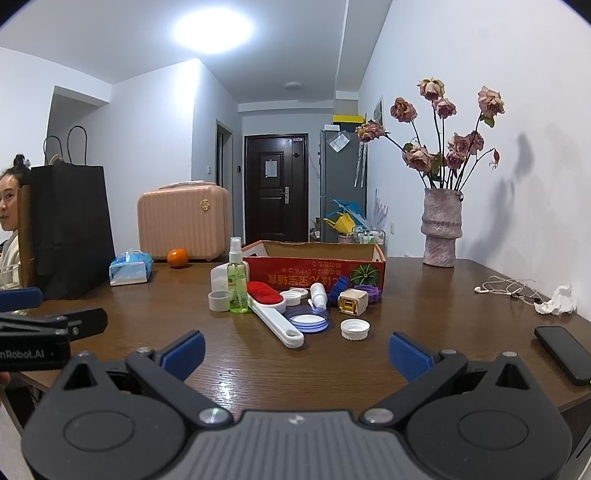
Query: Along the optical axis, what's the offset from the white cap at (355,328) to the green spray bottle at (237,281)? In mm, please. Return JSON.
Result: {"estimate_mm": 79}
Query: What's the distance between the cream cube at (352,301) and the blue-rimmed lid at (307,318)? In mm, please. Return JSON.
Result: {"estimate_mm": 80}
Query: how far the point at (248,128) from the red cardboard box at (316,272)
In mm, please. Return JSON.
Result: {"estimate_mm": 4987}
